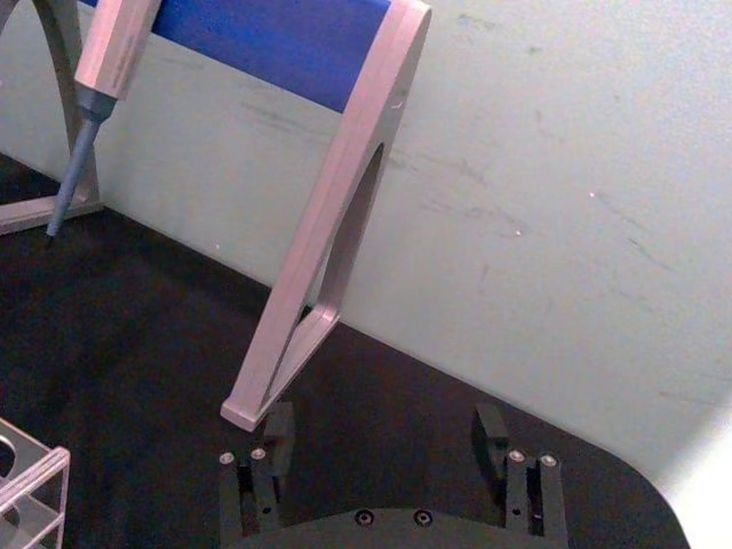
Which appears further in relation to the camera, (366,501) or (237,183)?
(237,183)

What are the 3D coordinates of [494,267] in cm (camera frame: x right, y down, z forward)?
(11.6, -0.7, 39.6)

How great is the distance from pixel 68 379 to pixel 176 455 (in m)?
0.089

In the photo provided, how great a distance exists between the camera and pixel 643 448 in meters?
0.414

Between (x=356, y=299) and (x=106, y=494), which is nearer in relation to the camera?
(x=106, y=494)

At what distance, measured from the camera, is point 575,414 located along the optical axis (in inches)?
16.55

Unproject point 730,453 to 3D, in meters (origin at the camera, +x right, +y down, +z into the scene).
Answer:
(0.324, 0.158, 0.395)

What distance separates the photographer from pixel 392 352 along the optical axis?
17.15 inches

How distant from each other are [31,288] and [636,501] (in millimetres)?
512

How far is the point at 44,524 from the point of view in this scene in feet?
0.590

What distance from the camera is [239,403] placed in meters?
0.294

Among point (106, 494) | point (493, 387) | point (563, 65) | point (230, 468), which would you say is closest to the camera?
point (230, 468)

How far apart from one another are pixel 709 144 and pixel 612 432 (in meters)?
0.260

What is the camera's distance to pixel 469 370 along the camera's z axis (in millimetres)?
434

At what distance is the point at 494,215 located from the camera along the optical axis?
1.251ft

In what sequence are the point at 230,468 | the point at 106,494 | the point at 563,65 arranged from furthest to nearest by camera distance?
1. the point at 563,65
2. the point at 106,494
3. the point at 230,468

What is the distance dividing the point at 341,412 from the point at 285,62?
0.802 ft

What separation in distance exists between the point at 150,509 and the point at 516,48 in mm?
385

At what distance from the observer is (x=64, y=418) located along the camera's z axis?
0.259 m

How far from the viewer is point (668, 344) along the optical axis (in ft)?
1.240

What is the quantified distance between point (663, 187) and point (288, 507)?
349mm

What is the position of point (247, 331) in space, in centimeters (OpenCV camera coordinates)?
(-9.9, 4.8, 38.6)

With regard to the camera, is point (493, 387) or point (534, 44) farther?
point (493, 387)
